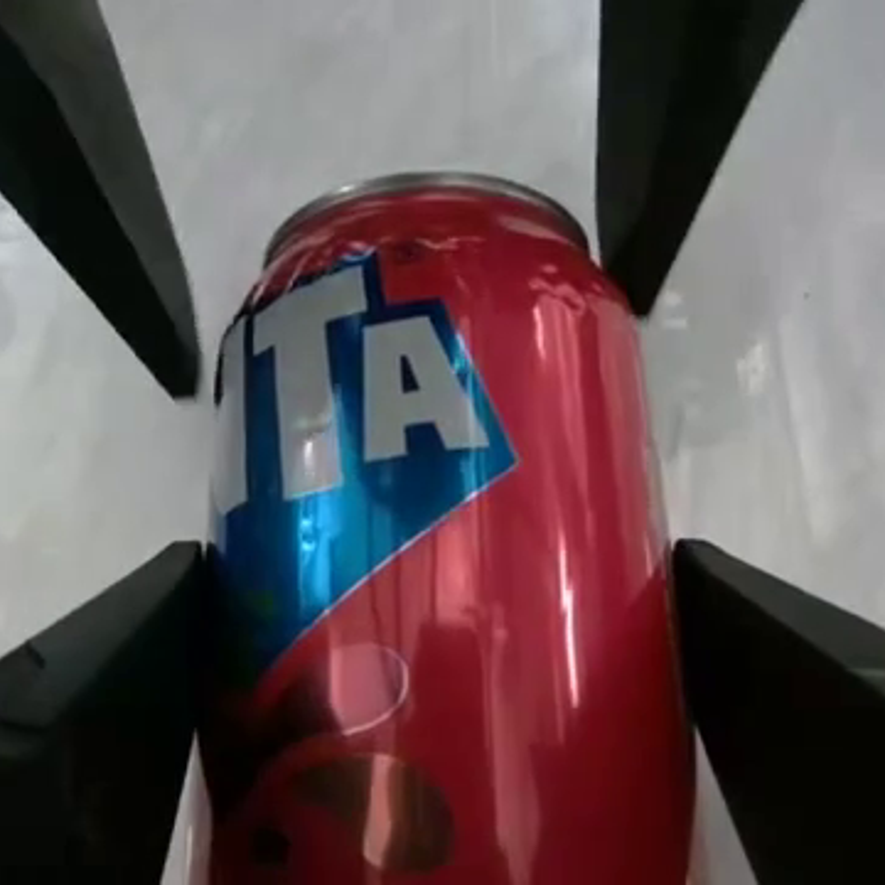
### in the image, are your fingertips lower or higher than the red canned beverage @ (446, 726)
Higher.

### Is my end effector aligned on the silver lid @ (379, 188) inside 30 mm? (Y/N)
N.

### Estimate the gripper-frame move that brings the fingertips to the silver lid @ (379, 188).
Left: 9 mm, up: 50 mm, forward: 12 mm.

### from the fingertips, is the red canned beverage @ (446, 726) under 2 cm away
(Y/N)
N.

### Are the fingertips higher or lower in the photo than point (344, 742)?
Higher.

